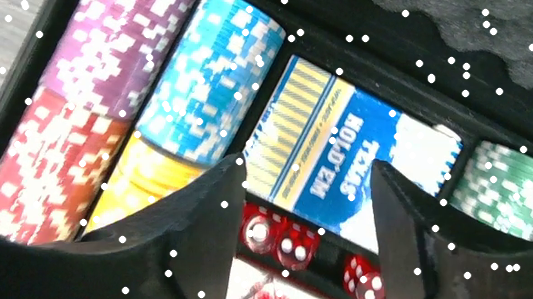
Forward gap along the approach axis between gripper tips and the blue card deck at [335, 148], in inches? 1.0 inches
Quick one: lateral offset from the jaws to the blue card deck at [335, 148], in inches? 0.5 inches right
